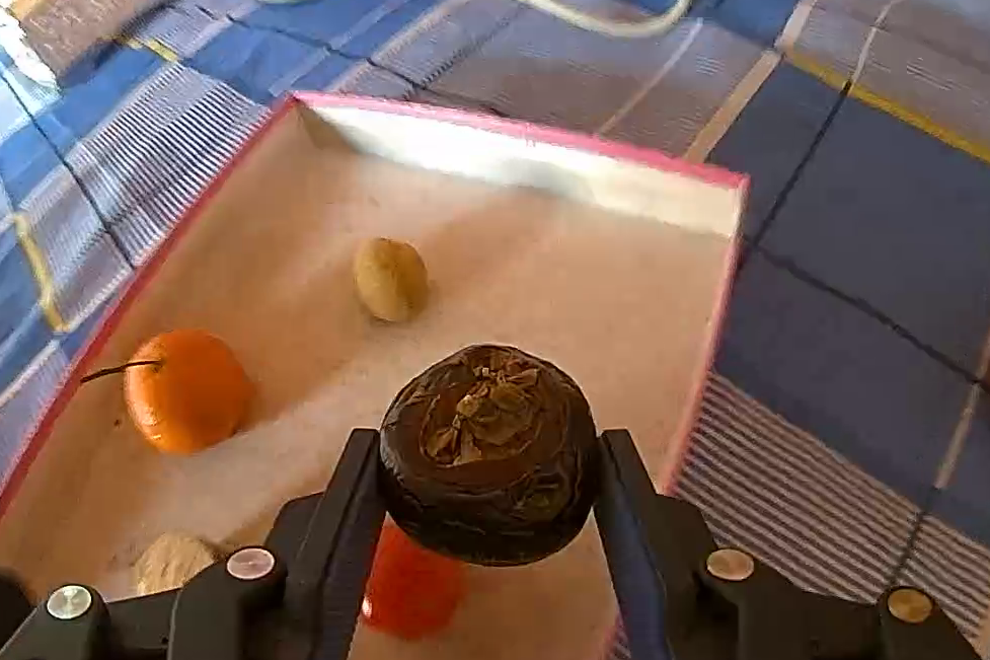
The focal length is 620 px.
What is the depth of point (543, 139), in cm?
21.1
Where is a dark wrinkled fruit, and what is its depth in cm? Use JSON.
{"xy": [489, 451], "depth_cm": 10.4}
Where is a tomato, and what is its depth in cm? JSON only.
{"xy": [411, 591], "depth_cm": 13.5}
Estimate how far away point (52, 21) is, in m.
0.39
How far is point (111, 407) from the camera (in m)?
0.20
